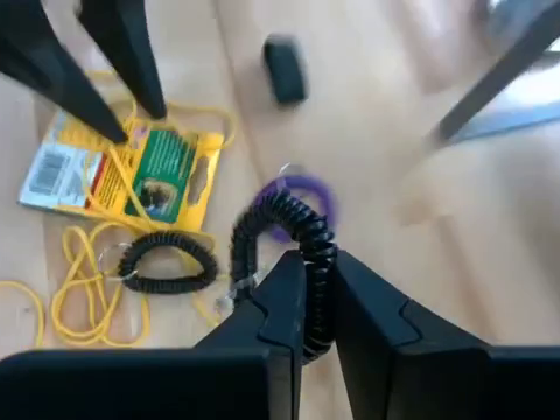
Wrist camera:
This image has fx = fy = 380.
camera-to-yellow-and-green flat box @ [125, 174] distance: 24.1 centimetres.
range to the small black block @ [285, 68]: 26.1 centimetres.
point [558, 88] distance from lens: 29.7 centimetres.
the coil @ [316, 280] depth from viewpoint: 9.6 centimetres.
